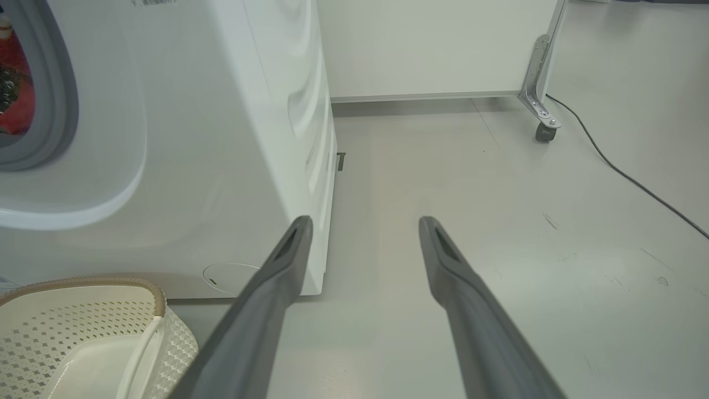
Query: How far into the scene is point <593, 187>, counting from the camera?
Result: 0.563 m or so.
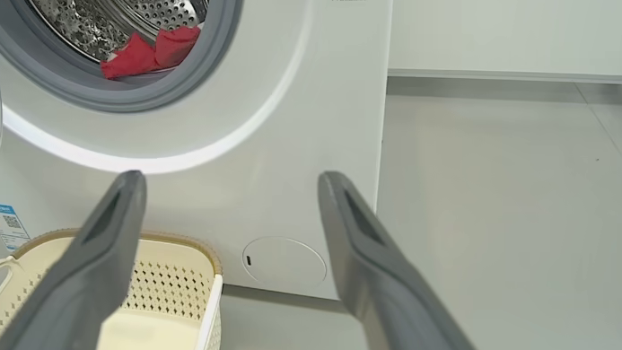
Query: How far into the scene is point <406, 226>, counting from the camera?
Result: 0.717 m or so.
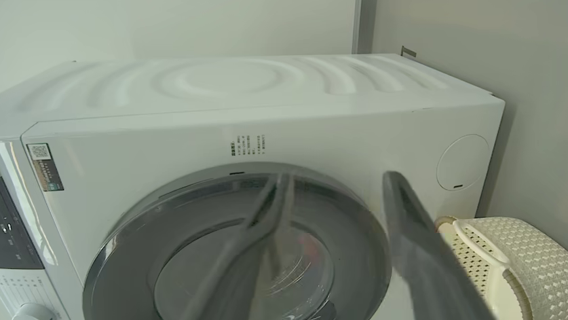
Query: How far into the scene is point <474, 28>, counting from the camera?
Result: 0.562 m or so.
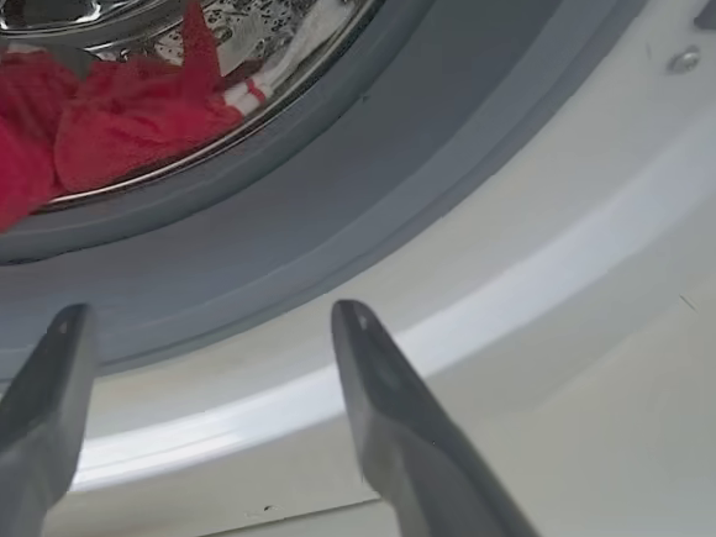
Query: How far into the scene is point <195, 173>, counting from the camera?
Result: 0.202 m or so.
